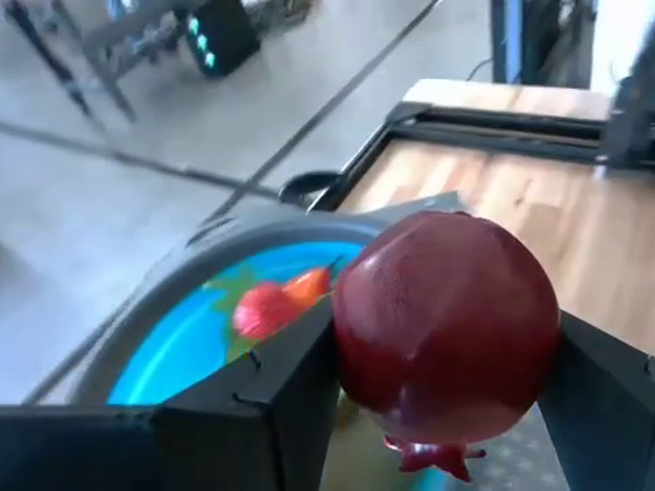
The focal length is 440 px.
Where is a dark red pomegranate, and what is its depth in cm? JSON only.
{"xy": [448, 332], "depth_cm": 8.0}
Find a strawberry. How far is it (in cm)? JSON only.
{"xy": [265, 311], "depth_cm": 23.5}
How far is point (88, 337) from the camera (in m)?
1.705
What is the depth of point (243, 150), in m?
2.505
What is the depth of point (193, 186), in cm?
233.4
